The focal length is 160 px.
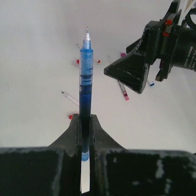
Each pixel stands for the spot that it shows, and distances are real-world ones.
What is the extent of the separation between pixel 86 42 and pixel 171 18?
16.0cm

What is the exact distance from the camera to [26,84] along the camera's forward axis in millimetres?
373

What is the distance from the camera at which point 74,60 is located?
1.458 ft

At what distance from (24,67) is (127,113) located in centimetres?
29.9

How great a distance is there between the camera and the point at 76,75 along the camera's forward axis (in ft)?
1.416

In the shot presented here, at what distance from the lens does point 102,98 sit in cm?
43.8

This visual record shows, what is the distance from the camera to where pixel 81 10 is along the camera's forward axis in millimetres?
520

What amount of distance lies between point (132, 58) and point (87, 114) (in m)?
0.142

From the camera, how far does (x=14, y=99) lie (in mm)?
351

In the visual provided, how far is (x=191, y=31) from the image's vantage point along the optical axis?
0.224m

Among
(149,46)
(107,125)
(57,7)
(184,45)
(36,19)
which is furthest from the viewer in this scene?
(57,7)

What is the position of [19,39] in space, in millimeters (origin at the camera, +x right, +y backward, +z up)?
(-208, -404, 156)

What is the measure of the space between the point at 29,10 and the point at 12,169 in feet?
1.731

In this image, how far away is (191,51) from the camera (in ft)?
0.721

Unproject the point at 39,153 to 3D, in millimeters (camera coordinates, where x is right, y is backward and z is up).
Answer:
(-13, -34, -12)

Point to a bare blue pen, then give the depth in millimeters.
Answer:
(86, 78), 110 millimeters

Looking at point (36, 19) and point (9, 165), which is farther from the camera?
point (36, 19)

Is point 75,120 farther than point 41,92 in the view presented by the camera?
No
